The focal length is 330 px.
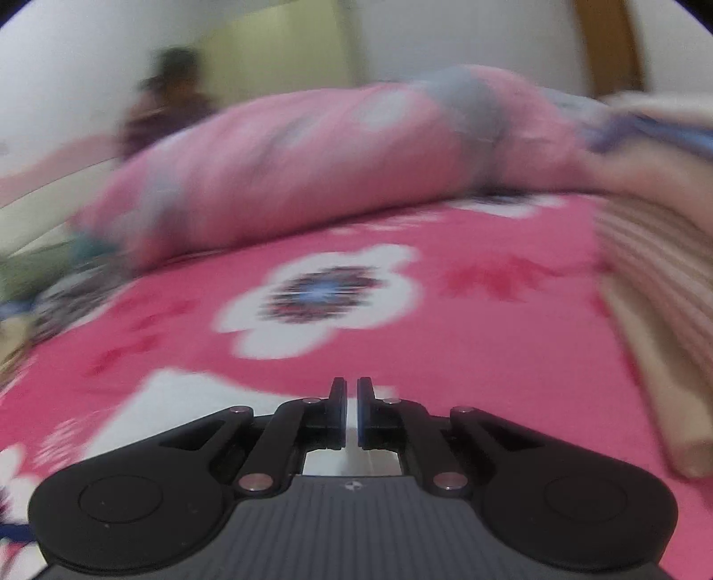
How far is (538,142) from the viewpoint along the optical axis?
0.492m

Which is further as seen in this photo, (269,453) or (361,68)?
(361,68)

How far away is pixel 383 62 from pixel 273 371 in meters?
2.311

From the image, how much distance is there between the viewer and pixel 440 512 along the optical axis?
0.046 meters

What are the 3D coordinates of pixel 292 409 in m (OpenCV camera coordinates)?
(-0.018, 0.030, 0.092)

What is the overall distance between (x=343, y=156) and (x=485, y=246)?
0.261 metres

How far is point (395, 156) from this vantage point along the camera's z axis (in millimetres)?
488

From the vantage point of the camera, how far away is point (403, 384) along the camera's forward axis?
23.3cm

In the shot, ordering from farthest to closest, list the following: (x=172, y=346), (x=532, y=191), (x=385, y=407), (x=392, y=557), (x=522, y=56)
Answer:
1. (x=522, y=56)
2. (x=532, y=191)
3. (x=172, y=346)
4. (x=385, y=407)
5. (x=392, y=557)

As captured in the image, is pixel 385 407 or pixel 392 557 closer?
pixel 392 557

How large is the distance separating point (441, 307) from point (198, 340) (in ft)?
0.873

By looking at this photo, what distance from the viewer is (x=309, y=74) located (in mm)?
1629

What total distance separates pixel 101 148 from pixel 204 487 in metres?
1.746

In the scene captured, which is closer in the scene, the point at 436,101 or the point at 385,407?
the point at 385,407

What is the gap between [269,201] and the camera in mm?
527

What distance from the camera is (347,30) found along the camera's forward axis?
62.52 inches

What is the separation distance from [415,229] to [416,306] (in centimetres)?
20.0

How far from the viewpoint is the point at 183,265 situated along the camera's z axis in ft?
1.995

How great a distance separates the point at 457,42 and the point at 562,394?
237.6 centimetres

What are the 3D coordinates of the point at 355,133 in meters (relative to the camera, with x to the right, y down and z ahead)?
(0.003, -0.276, 0.483)

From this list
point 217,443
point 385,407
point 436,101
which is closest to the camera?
point 217,443

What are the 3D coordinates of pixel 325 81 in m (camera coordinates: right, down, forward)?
(-0.169, -1.331, 1.644)

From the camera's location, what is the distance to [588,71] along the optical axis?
135.1 centimetres
